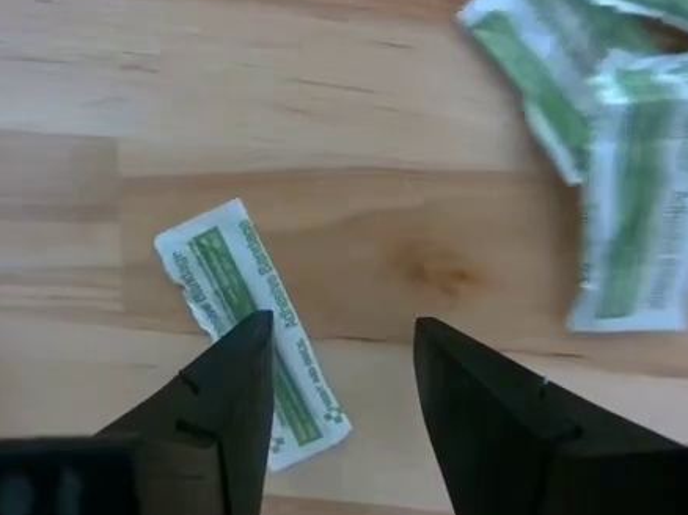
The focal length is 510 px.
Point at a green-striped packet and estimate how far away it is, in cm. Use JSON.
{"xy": [666, 116], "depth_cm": 8.7}
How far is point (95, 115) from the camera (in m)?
0.101
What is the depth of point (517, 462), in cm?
6.6
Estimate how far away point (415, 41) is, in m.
0.092
